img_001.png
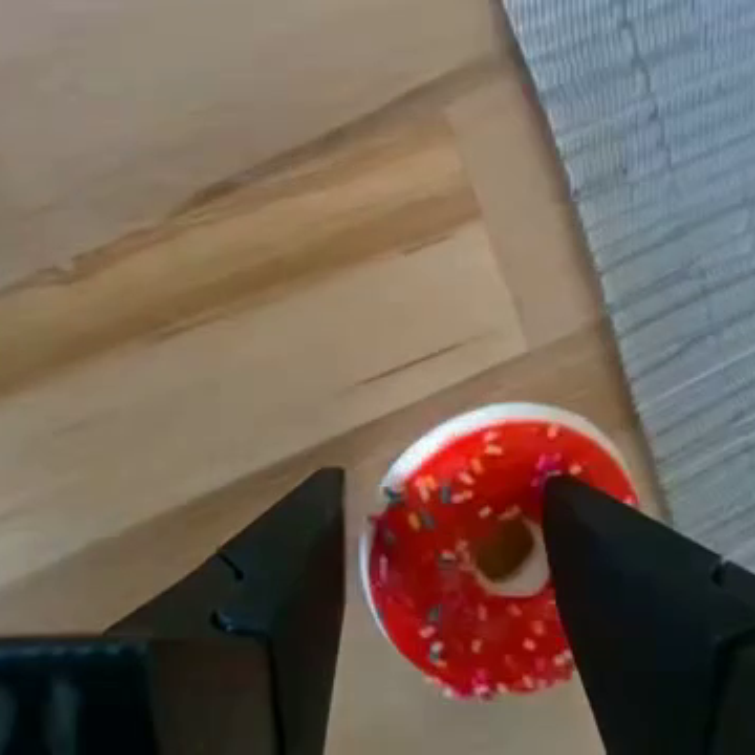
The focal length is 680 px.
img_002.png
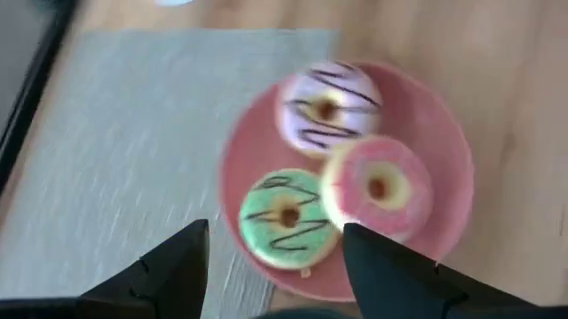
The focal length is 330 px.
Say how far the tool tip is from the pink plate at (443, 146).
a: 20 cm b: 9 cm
a
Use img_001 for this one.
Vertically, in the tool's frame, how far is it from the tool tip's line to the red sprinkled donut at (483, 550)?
Down by 1 cm
